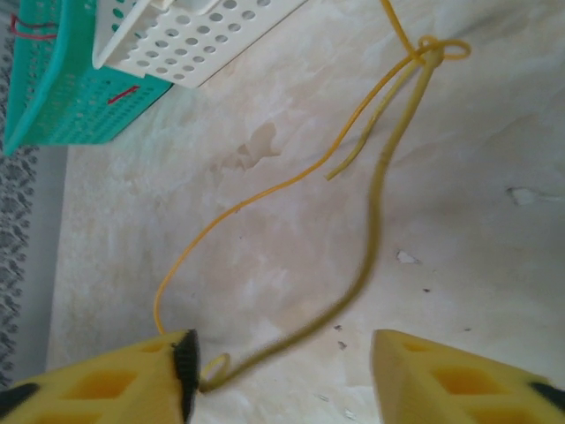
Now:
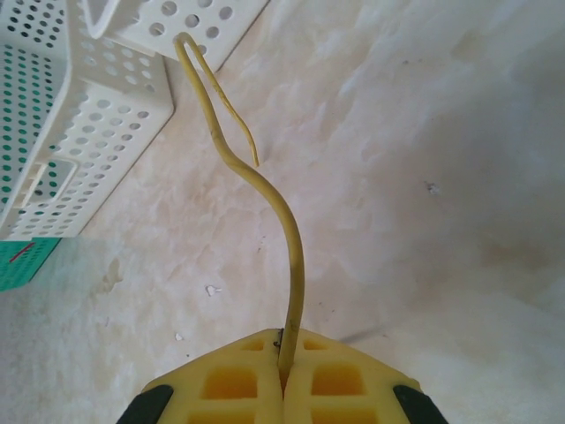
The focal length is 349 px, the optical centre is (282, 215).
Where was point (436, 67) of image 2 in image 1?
out of view
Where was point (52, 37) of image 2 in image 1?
out of view
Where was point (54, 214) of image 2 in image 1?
[188, 41]
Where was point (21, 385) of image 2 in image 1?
[92, 253]
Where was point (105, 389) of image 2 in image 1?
[225, 291]
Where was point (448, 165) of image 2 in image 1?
out of view
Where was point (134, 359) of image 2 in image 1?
[290, 268]
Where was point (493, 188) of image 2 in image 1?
out of view
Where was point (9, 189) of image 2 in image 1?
[121, 0]
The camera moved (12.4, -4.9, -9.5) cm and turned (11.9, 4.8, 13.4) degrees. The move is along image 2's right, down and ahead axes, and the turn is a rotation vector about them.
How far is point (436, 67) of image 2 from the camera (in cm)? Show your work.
In image 1: out of view, so can't triangulate
Estimated depth ≈ 14.4 cm
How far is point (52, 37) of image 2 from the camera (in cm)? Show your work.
In image 1: out of view, so can't triangulate
Estimated depth ≈ 50.1 cm
